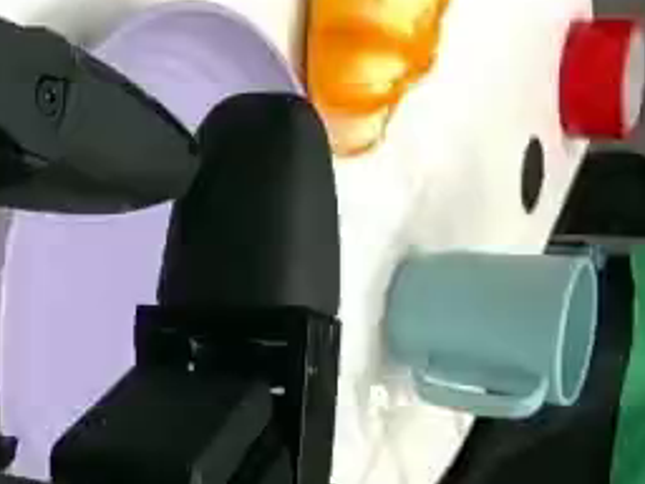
To fit around the mug, the fingers should spread 112 mm.
The direct distance between the mug near (495, 328) and the plate near (139, 238) works out to 238 mm.
